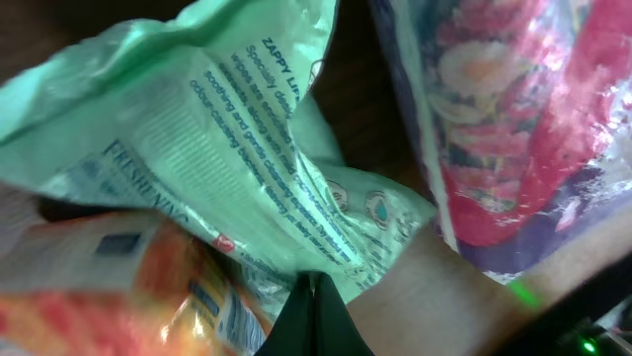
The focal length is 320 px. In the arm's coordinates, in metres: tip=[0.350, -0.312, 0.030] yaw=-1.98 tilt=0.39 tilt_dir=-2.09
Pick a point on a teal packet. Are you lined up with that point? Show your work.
Teal packet: at (152, 122)
Going straight down, the gripper lands at: (278, 221)
Gap right in the picture ≈ -0.033 m
Gap up in the picture ≈ 0.052 m
Picture right, in the arm's axes = (cos(yaw), sin(yaw)) = (cos(-1.98), sin(-1.98)) = (-0.398, -0.917)
Picture up, in the arm's axes = (-sin(yaw), cos(yaw)) = (0.917, -0.398)
Move = gap right · picture right + gap up · picture up = -0.033 · (-0.398, -0.917) + 0.052 · (0.917, -0.398) = (0.061, 0.010) m
Target = tip + move = (0.350, -0.312) + (0.061, 0.010) = (0.411, -0.302) m
Length of the move = √(0.061² + 0.010²) = 0.062 m
Lined up (within 0.02 m)? 0.062 ≥ 0.02, so no
